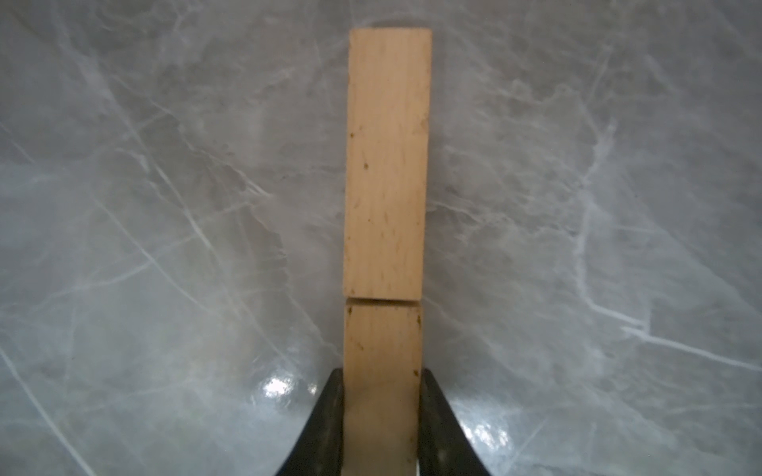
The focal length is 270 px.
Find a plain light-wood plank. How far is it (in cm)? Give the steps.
Location: (390, 53)
Endpoints: (347, 162), (426, 164)
Size in the image = √((426 − 347)² + (164 − 162)²) = 79 px
True size ≈ 2.4 cm
Depth = focal length × true size ÷ size in the image = 270 × 2.4 ÷ 79 = 8.2 cm
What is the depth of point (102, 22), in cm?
9.5
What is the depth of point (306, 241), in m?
0.10
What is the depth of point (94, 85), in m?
0.10
